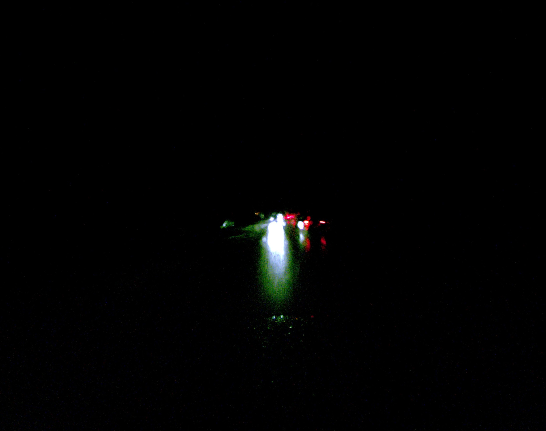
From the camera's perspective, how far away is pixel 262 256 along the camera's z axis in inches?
319

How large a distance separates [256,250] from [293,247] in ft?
6.24

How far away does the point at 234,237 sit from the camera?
16.4 metres

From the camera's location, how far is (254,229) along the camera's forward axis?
77.4 feet

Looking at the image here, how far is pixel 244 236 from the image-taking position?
1641 centimetres

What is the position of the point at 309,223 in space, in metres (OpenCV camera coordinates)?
(2.68, 0.42, 14.30)

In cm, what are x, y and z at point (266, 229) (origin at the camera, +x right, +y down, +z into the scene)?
(-87, 139, 2285)

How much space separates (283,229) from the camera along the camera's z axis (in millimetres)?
20951

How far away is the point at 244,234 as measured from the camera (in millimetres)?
18071

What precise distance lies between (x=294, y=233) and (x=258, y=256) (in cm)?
943

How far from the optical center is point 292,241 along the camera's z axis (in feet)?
39.0

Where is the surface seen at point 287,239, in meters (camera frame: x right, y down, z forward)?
(0.88, 1.49, 13.13)

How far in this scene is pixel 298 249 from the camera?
9195mm

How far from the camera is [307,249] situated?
9200 mm
